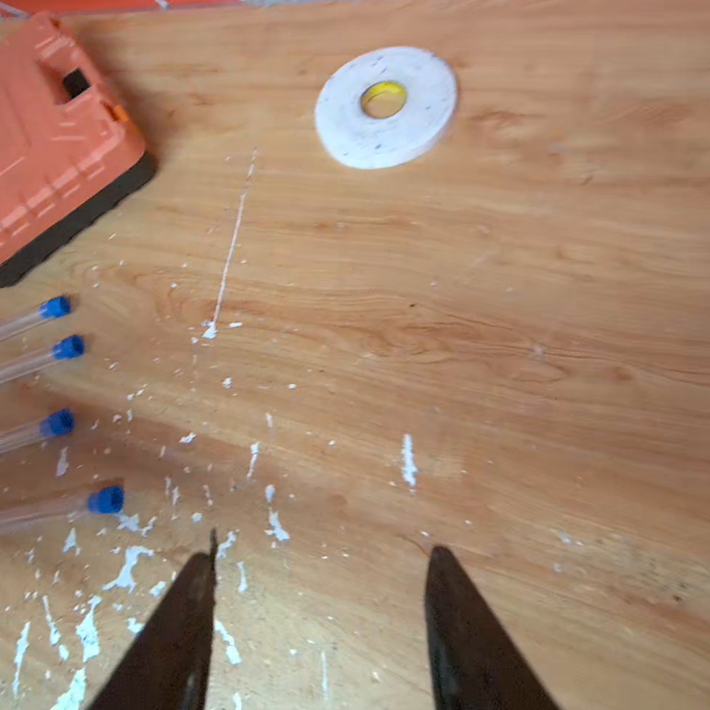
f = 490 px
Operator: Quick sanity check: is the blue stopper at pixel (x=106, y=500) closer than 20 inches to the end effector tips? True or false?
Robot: true
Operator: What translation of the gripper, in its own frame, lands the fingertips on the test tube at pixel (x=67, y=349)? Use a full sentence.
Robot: The hand-frame displacement from the fingertips to the test tube at pixel (x=67, y=349) is 8.3 inches left, 5.0 inches down and 10.9 inches forward.
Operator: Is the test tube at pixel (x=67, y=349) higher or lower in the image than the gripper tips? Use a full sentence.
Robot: The test tube at pixel (x=67, y=349) is higher in the image.
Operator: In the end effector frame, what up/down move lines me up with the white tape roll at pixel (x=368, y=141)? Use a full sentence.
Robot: In the gripper's frame, the white tape roll at pixel (x=368, y=141) sits relative to its pointing line, up or down, at 0.5 inches up.
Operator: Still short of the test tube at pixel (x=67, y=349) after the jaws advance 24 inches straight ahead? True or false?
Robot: false
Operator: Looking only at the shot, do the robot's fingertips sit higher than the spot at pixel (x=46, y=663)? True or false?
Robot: True.
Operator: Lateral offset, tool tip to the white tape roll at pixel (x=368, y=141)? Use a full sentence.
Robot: For the fingers to line up with the white tape roll at pixel (x=368, y=141), the hand should shift 1.4 inches right.
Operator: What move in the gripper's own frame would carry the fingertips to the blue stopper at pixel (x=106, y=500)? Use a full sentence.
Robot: In gripper coordinates, the offset from the fingertips to the blue stopper at pixel (x=106, y=500) is 5.8 inches left, 6.9 inches down and 6.9 inches forward.
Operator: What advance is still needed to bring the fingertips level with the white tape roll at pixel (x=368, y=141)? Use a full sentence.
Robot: The axial distance from the jaws to the white tape roll at pixel (x=368, y=141) is 14.4 inches.
